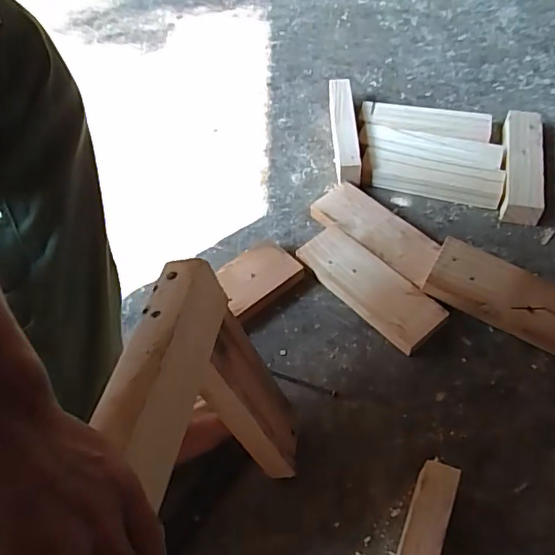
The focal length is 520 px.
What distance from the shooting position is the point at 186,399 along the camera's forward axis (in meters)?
0.356

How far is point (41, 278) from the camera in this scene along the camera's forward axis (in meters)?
0.414

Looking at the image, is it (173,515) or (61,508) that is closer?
(61,508)

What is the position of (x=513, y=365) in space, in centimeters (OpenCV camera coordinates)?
(27.9, 10.5, 58.8)

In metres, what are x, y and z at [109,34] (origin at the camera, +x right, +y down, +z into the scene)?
(-0.320, -0.463, 1.100)

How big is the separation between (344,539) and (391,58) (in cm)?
84.2

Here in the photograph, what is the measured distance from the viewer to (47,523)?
230 mm

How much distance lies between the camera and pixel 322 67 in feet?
3.225

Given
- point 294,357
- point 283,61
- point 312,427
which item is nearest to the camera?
point 312,427

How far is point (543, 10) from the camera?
3.528ft

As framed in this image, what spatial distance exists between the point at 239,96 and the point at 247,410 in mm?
663

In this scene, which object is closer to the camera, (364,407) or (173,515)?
(173,515)

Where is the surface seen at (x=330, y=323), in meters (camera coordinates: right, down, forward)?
(0.067, 0.059, 0.645)

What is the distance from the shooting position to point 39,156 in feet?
1.260

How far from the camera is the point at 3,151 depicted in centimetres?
37.8

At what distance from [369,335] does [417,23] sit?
0.727 meters

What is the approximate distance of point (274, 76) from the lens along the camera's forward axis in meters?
0.976

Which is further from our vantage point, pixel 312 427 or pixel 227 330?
pixel 312 427

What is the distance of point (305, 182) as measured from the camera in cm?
80.2

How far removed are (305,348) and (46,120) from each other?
36.9 cm

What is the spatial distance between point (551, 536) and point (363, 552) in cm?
19.0

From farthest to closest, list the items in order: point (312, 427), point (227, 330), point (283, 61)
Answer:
1. point (283, 61)
2. point (312, 427)
3. point (227, 330)

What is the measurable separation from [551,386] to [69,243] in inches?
20.53
